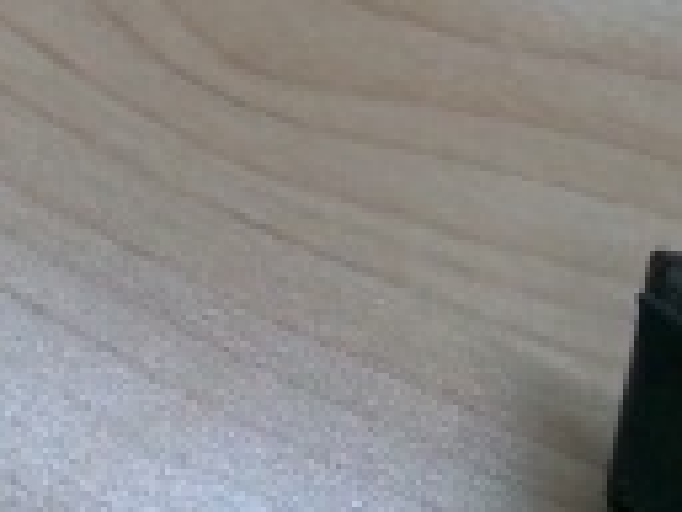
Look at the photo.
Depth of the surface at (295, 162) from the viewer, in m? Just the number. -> 0.121
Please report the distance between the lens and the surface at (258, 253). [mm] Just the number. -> 115
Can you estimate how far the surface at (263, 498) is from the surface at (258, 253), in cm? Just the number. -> 2.4
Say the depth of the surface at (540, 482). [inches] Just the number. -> 4.4
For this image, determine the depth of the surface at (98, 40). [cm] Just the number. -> 12.3
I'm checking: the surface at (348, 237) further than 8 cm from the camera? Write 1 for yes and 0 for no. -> 1
